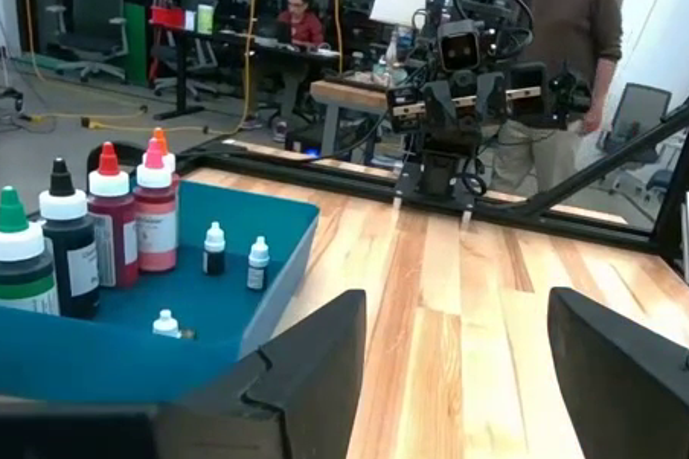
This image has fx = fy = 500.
(1) I need to point straight at the blue tray @ <19, 353>. How much left/right, how much up/down? I need it in m. No need to be exact.
Solution: left by 0.24 m; down by 0.11 m
(2) How much farther forward along the approach axis is the blue tray @ <19, 353> than the fingertips? I need it in m. No need to be exact.
Solution: about 0.14 m
(3) Can you tell how far the white cap @ <105, 185> is from the camera? I need it in m. No need to be exact.
Solution: about 0.39 m
(4) State the lateral offset of the white cap @ <105, 185> with respect to the gripper tips. I need it in m. No need to be exact.
Solution: left by 0.26 m
